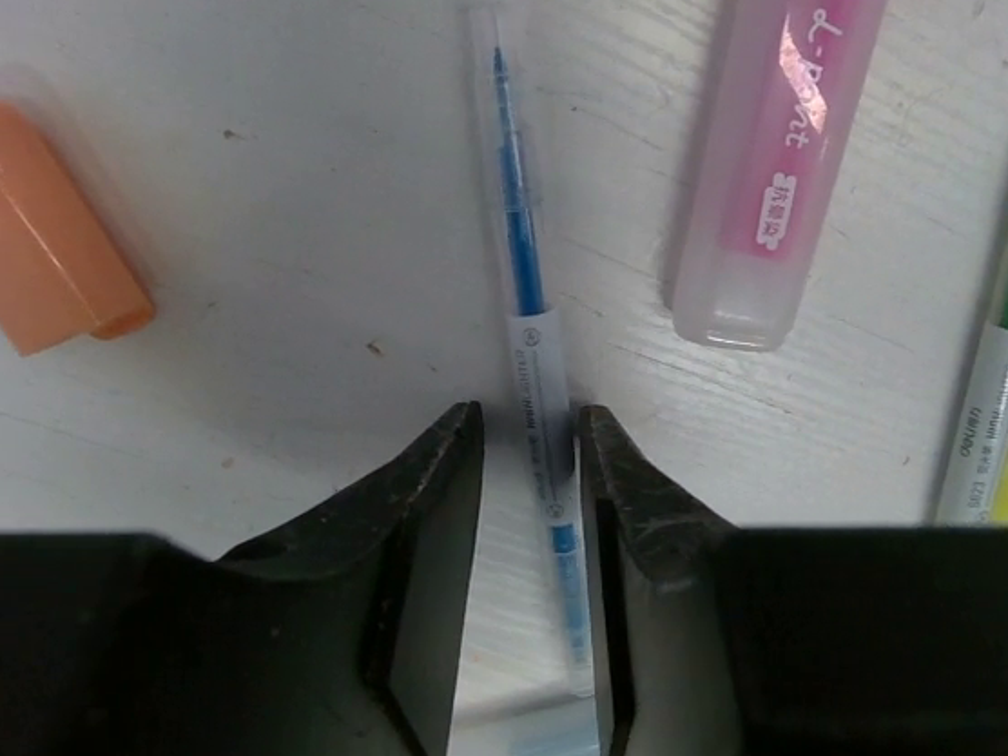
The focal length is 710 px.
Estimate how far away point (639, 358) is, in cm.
14.6
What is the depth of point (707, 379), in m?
0.149
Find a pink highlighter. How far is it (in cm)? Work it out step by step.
Pixel: (798, 115)
Edges: (704, 91), (846, 132)
Size in the image = sqrt((846 - 704)**2 + (132 - 91)**2) = 148 px
Real size ~ 2.5 cm
Depth = focal length * real size / size in the image = 710 * 2.5 / 148 = 12.0 cm
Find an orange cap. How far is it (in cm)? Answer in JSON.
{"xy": [53, 251], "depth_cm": 11.8}
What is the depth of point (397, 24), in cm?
12.0
